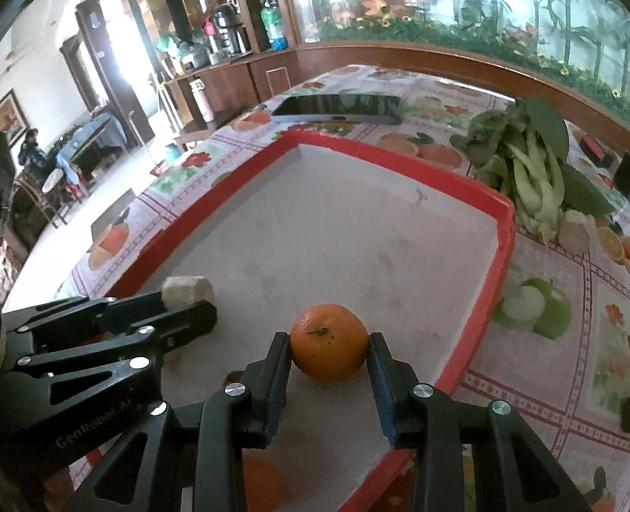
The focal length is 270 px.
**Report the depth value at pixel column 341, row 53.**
Roughly 36.7 inches.

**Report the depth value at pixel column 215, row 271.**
Roughly 7.1 inches.

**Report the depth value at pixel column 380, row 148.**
Roughly 7.4 inches.

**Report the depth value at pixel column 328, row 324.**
Roughly 4.2 inches.

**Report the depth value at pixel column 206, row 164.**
Roughly 11.0 inches.

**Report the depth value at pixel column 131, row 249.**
Roughly 8.6 inches.

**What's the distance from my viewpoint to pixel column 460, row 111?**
11.1 inches or so.

